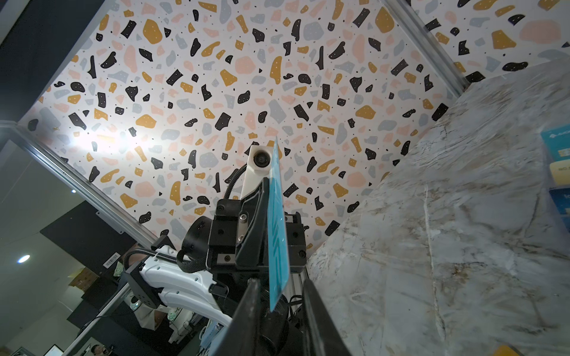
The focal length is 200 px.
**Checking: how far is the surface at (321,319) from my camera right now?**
Looks like 6.9 centimetres.

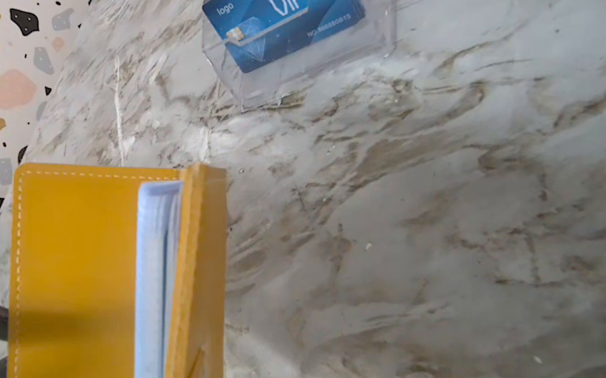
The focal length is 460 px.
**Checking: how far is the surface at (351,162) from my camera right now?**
Looks like 26.0 centimetres.

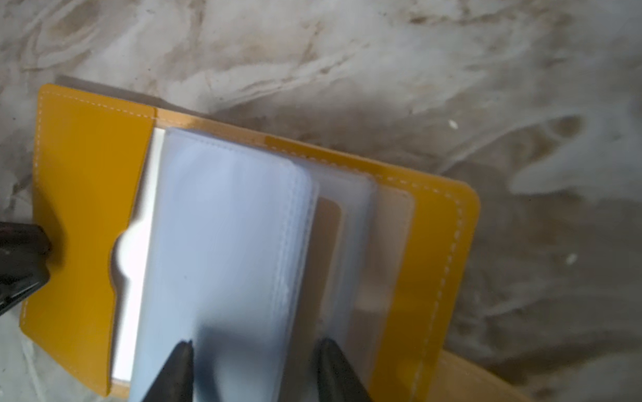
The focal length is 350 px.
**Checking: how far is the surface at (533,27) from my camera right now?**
Looks like 9.3 centimetres.

